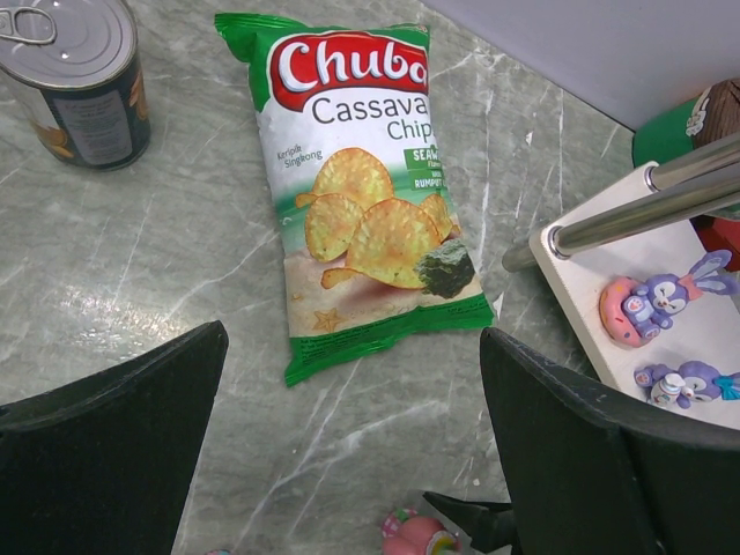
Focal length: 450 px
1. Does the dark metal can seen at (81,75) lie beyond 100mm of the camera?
Yes.
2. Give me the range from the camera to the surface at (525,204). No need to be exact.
476mm or so.
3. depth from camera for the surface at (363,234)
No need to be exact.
312mm or so.
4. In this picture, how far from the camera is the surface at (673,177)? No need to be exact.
The depth is 441mm.
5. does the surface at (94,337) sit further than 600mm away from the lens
No.
